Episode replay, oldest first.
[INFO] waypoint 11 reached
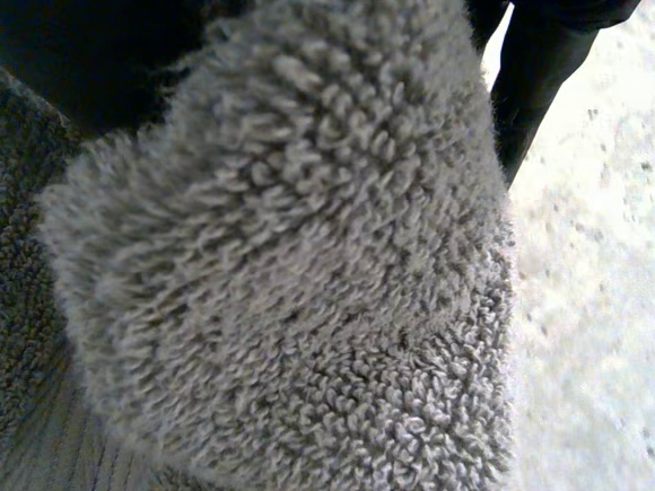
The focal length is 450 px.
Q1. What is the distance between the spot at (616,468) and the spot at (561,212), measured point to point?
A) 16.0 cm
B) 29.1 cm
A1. B) 29.1 cm

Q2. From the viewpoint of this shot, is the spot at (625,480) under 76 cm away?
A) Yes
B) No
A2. A) Yes

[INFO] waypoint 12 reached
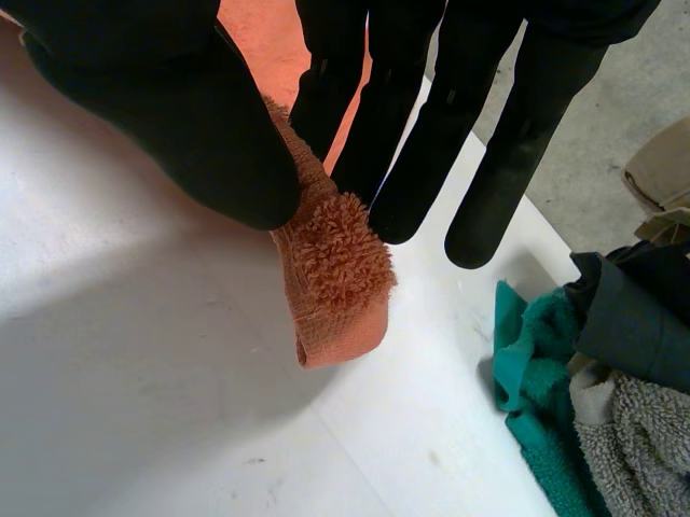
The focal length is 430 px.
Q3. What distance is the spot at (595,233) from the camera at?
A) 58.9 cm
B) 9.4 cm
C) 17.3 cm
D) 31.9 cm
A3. A) 58.9 cm

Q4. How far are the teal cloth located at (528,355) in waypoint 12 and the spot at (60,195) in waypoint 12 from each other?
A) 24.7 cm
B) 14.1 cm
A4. A) 24.7 cm

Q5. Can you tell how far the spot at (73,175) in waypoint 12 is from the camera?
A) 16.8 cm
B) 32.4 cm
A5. A) 16.8 cm

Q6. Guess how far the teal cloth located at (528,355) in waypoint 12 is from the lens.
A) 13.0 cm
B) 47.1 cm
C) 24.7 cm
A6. C) 24.7 cm

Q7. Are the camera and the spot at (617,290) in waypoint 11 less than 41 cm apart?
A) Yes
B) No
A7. B) No

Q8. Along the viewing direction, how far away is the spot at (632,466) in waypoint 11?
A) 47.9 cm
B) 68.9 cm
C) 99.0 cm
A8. A) 47.9 cm

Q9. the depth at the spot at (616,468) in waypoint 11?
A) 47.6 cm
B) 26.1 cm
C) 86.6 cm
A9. A) 47.6 cm

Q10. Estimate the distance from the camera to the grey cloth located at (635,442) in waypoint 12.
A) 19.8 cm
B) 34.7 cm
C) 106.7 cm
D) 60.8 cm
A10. A) 19.8 cm

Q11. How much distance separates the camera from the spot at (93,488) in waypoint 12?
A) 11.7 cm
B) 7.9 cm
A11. A) 11.7 cm

